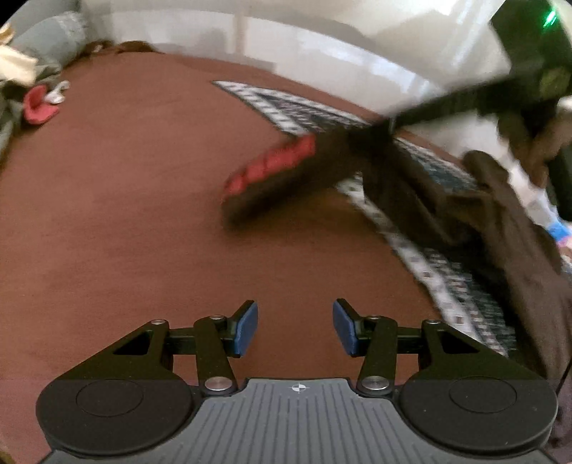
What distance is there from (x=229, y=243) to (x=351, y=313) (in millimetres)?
126

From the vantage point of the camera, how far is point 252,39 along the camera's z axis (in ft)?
1.345

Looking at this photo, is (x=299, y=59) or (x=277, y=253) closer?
(x=277, y=253)

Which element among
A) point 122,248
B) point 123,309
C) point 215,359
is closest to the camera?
point 215,359

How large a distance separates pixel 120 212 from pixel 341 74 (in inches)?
17.92

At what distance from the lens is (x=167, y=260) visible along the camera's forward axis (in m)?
0.185

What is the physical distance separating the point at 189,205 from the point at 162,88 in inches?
10.56

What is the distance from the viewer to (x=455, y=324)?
0.218 metres

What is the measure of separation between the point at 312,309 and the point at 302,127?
0.806ft

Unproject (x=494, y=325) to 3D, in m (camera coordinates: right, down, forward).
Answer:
(0.234, 0.098, 0.234)

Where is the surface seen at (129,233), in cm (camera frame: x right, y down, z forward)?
(-13.6, -0.7, 19.0)

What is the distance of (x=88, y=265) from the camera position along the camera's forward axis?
16.7 centimetres

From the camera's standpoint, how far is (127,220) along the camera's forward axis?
0.196 meters

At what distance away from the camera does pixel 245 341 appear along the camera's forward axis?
0.331 feet

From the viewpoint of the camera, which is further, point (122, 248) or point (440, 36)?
point (440, 36)

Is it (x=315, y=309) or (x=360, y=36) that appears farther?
(x=360, y=36)

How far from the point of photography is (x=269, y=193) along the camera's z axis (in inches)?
7.87

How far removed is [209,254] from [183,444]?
6.61 inches

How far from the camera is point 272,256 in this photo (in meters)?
0.210

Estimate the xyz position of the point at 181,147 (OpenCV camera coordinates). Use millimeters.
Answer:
(-125, -104, 262)

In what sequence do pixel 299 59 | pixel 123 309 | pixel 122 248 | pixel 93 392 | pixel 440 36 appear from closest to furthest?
pixel 93 392 → pixel 123 309 → pixel 122 248 → pixel 440 36 → pixel 299 59

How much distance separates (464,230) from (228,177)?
272mm

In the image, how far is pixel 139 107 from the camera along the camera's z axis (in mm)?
292
